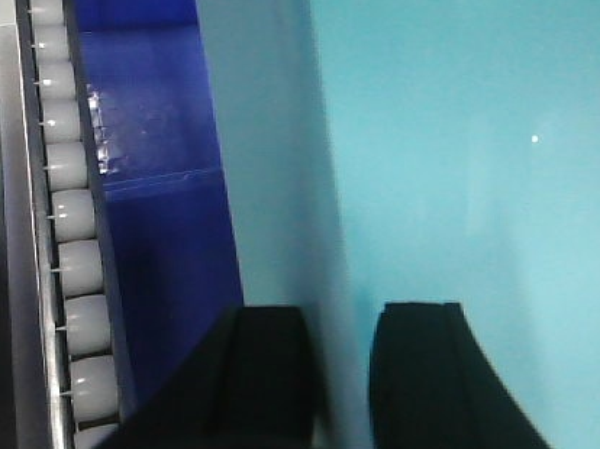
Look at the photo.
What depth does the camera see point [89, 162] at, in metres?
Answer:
Approximately 0.466 m.
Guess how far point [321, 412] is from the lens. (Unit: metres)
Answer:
Approximately 0.111 m.
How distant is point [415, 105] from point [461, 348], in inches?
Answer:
Approximately 5.5 in.
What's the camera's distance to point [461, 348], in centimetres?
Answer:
Approximately 9.7 cm.
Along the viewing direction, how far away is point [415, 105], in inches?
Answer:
Approximately 8.9 in.
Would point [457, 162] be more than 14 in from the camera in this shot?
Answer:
No.
